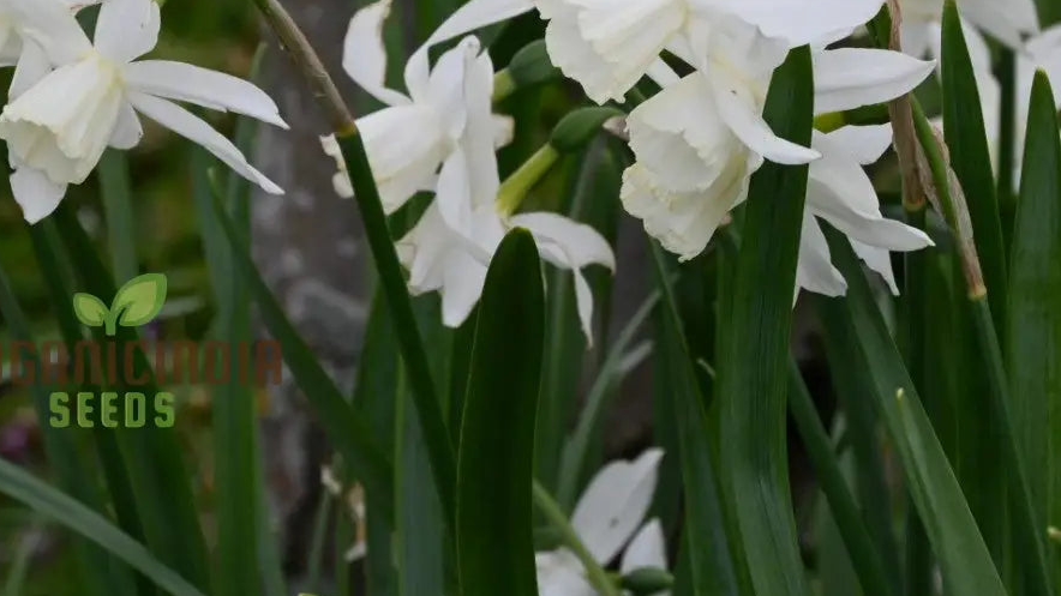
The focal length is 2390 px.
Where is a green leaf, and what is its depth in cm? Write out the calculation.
Pixel: (972, 160)
Endpoints: (947, 1), (979, 408)
Size in the image = √((979 − 947)² + (408 − 1)²) = 408 px
True size ≈ 6.8 cm
Distance from the camera = focal length × true size ÷ size in the image = 2390 × 6.8 ÷ 408 = 39.8 cm
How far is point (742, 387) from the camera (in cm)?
37.4
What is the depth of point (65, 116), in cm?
36.9
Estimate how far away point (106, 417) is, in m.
0.430
